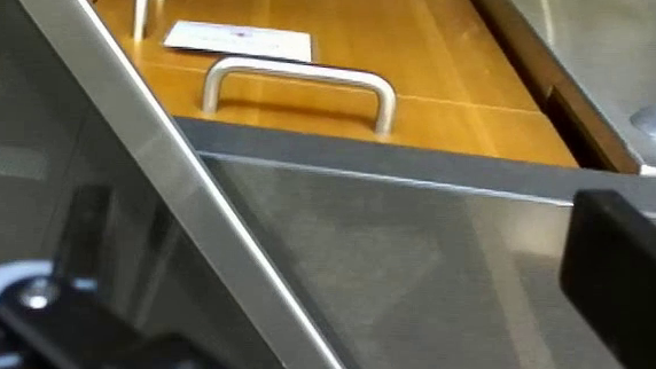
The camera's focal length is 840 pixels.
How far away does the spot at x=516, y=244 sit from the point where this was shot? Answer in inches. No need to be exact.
~15 inches

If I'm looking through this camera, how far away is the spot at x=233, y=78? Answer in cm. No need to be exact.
~50 centimeters

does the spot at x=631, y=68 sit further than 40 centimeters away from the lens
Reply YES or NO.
YES

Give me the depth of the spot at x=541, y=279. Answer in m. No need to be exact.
~0.40 meters

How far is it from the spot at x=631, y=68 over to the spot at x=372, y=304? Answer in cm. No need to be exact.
~25 centimeters

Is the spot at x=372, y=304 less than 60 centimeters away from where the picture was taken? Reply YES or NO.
YES

